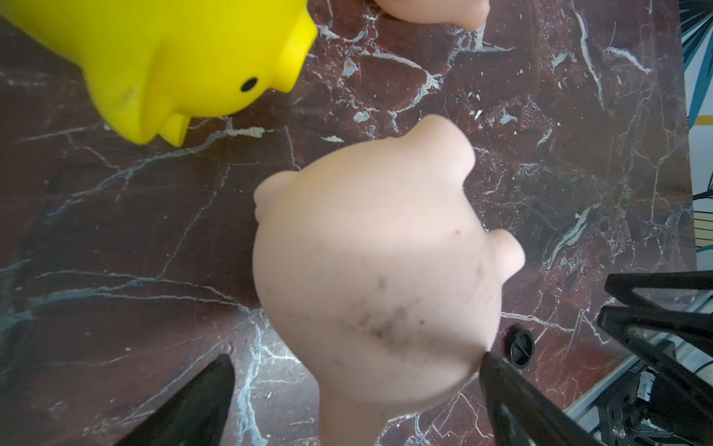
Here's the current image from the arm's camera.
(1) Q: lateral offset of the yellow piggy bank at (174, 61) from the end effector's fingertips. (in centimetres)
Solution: 5.4 centimetres left
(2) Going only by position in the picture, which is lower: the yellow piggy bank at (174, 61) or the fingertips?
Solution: the fingertips
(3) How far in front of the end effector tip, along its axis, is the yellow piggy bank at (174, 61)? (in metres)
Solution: 0.024 metres
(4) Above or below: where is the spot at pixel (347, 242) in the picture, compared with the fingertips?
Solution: above
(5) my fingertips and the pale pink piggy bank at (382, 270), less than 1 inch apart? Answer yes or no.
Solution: no
